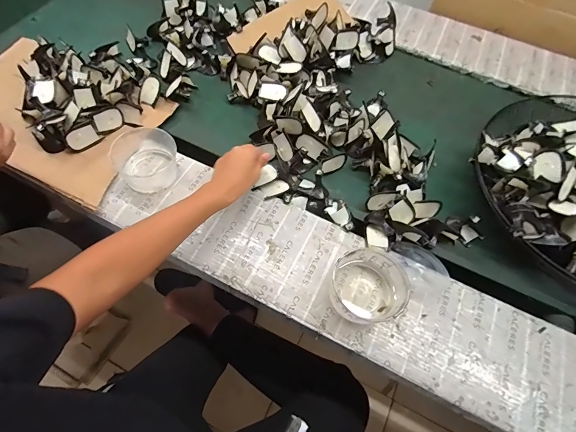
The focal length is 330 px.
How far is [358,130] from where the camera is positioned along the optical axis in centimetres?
75.8

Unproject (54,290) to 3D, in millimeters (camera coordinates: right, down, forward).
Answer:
(-251, 79, 334)

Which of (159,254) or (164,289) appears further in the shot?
(164,289)

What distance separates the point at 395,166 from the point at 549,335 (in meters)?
0.390

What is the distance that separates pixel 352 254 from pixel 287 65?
0.495 metres

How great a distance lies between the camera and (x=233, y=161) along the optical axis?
0.570m

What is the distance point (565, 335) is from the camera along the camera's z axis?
23.28 inches

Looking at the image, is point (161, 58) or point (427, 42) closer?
point (161, 58)

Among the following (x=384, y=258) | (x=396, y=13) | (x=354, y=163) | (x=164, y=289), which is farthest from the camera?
(x=396, y=13)

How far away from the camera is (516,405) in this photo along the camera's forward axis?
0.522 metres

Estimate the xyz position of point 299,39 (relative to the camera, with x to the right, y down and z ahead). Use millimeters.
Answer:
(24, -414, 804)

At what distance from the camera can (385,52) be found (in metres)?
0.932

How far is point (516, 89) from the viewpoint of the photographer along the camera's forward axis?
3.012 ft

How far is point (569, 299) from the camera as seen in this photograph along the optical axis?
64.6 centimetres

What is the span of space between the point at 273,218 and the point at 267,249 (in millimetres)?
65

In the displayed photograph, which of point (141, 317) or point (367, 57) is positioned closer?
point (367, 57)

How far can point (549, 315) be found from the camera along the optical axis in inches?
25.30

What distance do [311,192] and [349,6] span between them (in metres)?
0.692

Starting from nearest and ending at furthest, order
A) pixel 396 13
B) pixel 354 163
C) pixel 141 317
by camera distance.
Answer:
pixel 354 163 → pixel 396 13 → pixel 141 317

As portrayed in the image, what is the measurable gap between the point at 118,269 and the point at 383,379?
1.223 metres

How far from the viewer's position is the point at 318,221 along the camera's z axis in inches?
25.24

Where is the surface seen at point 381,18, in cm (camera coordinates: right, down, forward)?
(26.2, -56.2, 99.5)

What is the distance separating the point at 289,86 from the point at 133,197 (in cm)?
42.1
